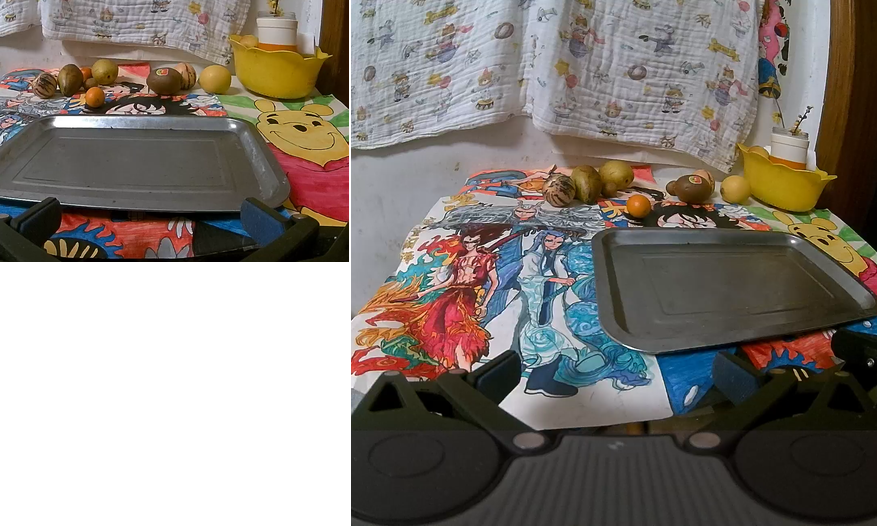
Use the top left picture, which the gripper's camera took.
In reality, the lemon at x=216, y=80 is 6 centimeters wide.
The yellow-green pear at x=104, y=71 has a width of 6 centimeters.
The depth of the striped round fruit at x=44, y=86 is 47 centimeters.
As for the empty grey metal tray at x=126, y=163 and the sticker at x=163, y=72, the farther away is the sticker.
